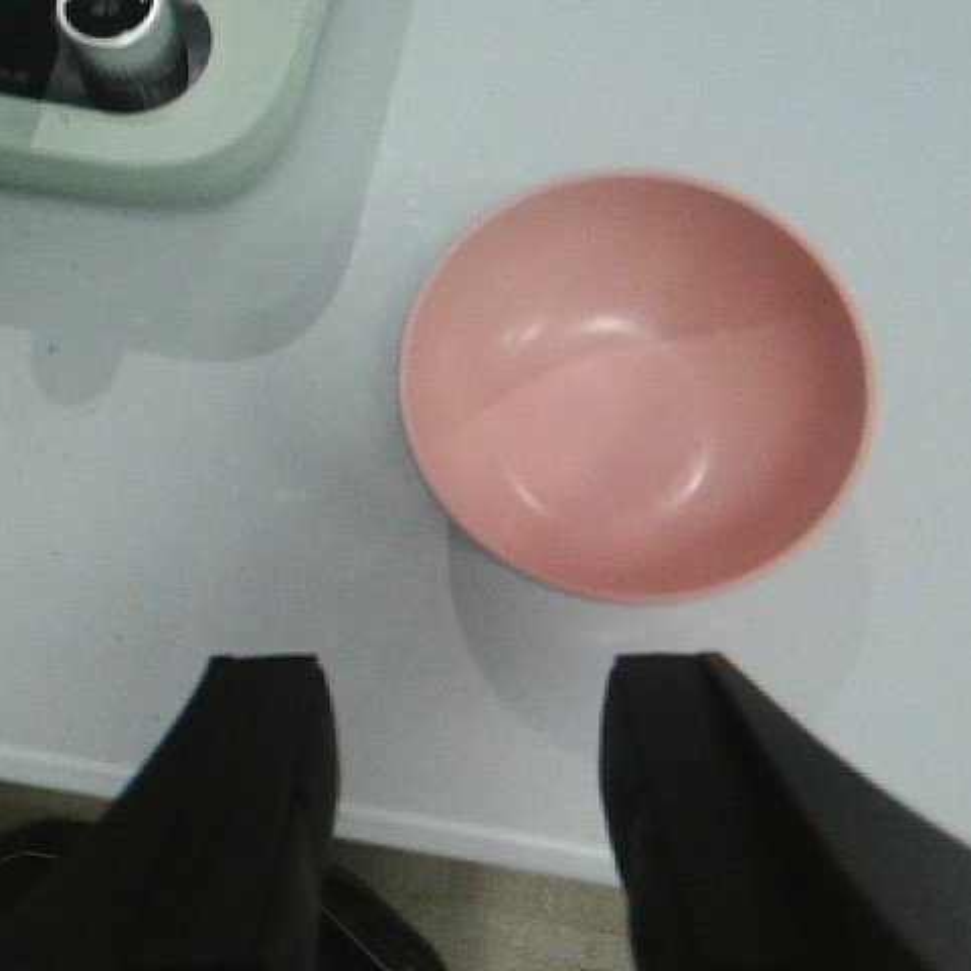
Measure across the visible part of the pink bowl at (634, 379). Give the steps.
Physical span ≈ 13.1 cm
Opposite edges: (475, 227), (794, 546)
Apparent span = √((794 − 475)² + (546 − 227)²) = 451 px
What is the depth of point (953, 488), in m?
0.336
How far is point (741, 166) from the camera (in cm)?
37.2
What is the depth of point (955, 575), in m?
0.328
